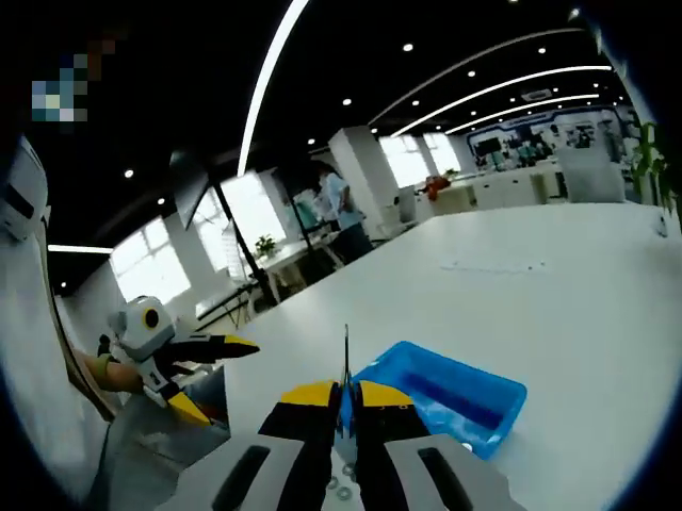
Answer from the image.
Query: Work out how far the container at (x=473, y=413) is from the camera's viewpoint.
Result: About 164 mm
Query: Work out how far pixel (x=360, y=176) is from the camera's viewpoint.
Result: About 3639 mm
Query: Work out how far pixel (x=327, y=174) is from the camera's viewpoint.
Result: About 2075 mm
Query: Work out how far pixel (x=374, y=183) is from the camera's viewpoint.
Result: About 3702 mm
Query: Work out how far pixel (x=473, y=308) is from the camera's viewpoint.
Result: About 330 mm
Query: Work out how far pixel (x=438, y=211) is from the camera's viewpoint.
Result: About 2706 mm
